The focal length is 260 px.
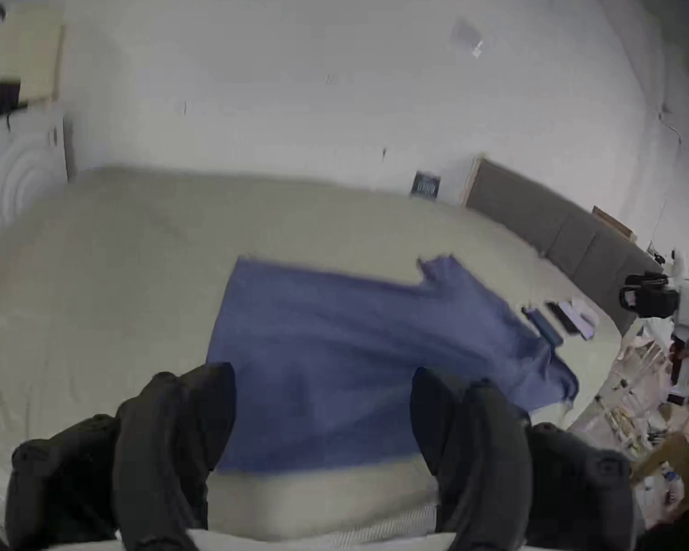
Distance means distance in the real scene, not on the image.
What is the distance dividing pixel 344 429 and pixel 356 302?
231 mm

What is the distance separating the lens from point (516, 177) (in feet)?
3.422

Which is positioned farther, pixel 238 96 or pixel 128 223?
pixel 238 96

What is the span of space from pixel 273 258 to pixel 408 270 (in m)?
0.322

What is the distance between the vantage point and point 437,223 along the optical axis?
995 mm

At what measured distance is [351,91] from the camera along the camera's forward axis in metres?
0.963

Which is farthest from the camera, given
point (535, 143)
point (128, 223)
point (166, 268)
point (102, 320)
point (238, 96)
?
point (535, 143)

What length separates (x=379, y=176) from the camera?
125.8 centimetres

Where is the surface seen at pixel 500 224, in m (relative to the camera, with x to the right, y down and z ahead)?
(0.792, -0.245, 1.137)

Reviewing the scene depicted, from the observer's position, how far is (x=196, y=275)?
0.416 meters

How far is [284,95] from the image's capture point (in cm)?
89.6

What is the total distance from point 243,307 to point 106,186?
793mm

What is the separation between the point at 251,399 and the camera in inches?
10.88

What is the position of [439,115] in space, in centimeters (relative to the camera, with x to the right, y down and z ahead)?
(52.1, -83.4, 113.2)

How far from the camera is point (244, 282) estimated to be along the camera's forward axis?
1.431 feet

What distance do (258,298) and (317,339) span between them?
0.123 meters

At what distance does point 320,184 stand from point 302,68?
533 mm

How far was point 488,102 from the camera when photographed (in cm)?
113.8

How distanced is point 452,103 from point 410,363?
1.364m

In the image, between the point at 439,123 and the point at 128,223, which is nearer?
the point at 128,223

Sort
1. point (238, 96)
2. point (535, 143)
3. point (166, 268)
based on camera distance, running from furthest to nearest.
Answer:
point (535, 143) > point (238, 96) > point (166, 268)

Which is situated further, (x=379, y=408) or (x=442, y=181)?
(x=442, y=181)

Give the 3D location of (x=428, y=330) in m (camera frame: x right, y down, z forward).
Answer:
(0.150, 0.099, 0.438)
